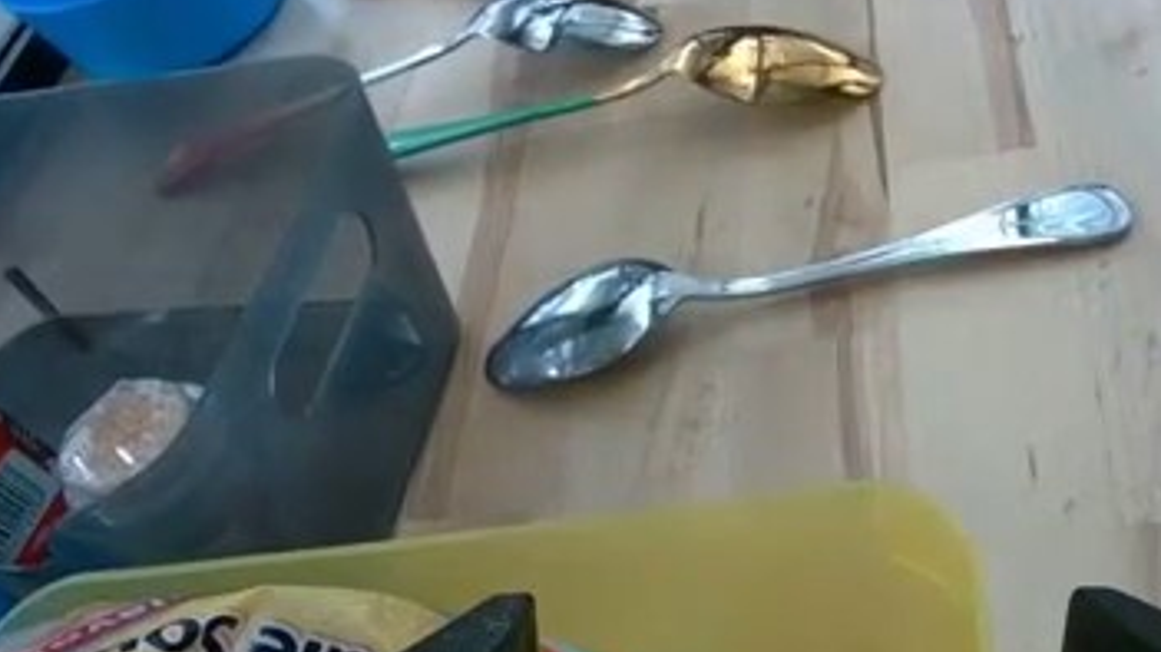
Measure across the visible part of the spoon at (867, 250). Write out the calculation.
Real span ≈ 17.4 cm
Endpoints: (494, 346), (1112, 188)
Span in pixels = √((1112 - 494)² + (346 - 188)²) = 638 px
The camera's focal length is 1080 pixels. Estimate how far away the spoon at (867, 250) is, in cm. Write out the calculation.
Depth = focal length · real span / span in pixels = 1080 · 17.4 / 638 = 29.5 cm
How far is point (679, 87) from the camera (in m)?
0.364
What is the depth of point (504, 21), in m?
0.383
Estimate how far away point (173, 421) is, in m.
0.228
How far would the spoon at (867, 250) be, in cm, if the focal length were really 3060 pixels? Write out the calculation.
Depth = focal length · real span / span in pixels = 3060 · 17.4 / 638 = 83.5 cm
